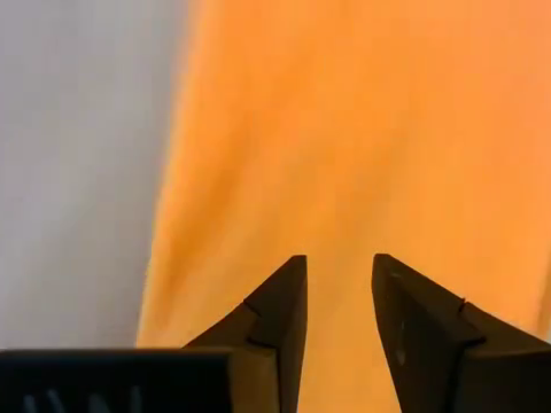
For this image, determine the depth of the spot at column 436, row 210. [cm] approx. 16.3cm
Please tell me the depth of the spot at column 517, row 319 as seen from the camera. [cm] approx. 16.2cm
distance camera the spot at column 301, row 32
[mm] approx. 166mm
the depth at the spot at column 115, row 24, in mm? approx. 165mm
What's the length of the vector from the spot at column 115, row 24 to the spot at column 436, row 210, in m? approx. 0.163m
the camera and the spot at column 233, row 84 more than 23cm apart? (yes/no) no
